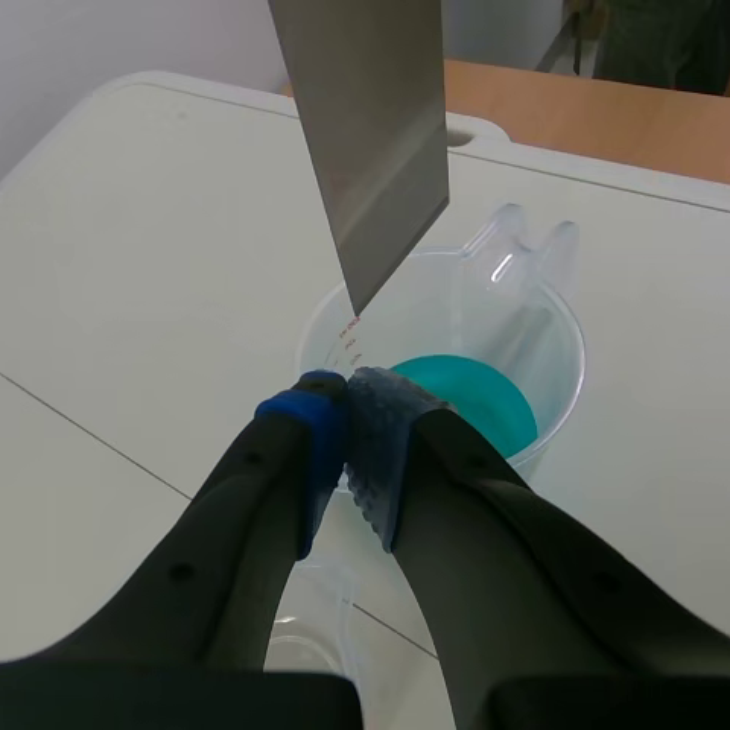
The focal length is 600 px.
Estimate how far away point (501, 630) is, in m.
0.078
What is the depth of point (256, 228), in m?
0.383
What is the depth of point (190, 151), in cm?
44.0
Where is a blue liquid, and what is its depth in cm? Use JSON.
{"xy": [481, 394], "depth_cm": 25.8}
